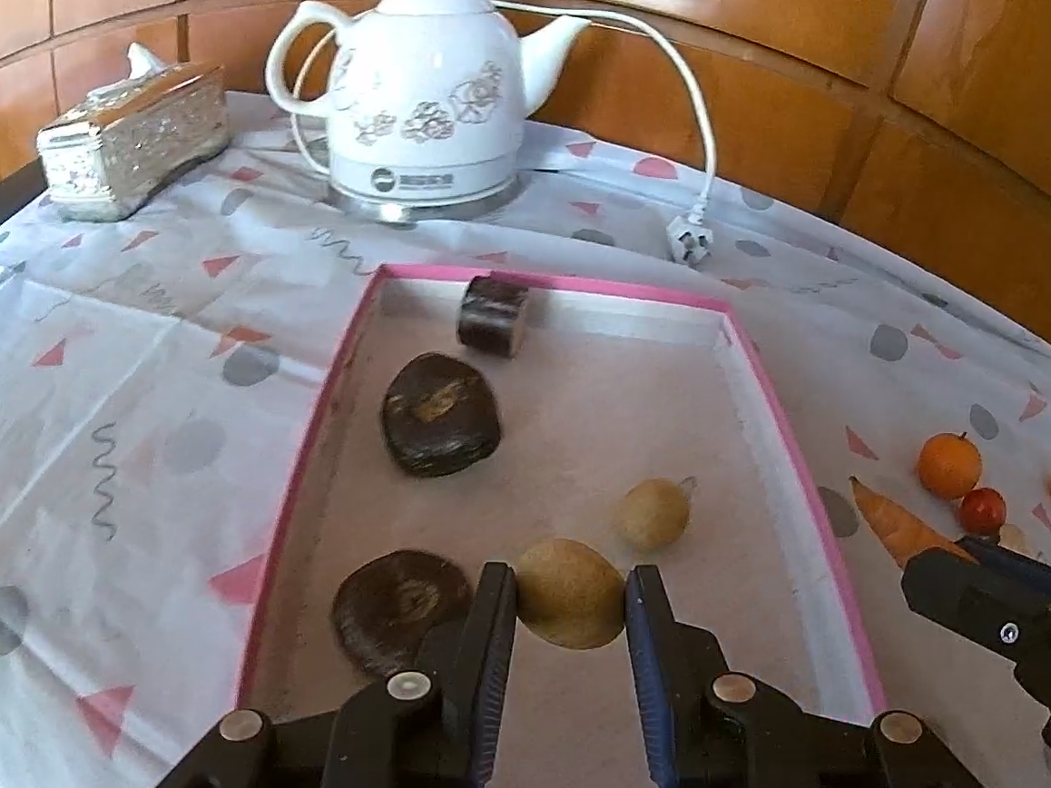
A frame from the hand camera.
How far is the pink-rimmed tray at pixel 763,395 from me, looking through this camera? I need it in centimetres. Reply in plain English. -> From the viewpoint of this photo, the pink-rimmed tray at pixel 763,395 is 24.2 cm away.
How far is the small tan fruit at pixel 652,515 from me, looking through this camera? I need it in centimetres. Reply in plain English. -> From the viewpoint of this photo, the small tan fruit at pixel 652,515 is 19.3 cm away.
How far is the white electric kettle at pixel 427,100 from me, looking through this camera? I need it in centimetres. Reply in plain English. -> From the viewpoint of this photo, the white electric kettle at pixel 427,100 is 29.8 cm away.
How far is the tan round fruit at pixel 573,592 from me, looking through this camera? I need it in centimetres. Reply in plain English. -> From the viewpoint of this photo, the tan round fruit at pixel 573,592 is 11.5 cm away.
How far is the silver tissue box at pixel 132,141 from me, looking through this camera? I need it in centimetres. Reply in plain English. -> From the viewpoint of this photo, the silver tissue box at pixel 132,141 is 30.4 cm away.
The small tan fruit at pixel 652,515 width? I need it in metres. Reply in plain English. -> The true width of the small tan fruit at pixel 652,515 is 0.027 m.
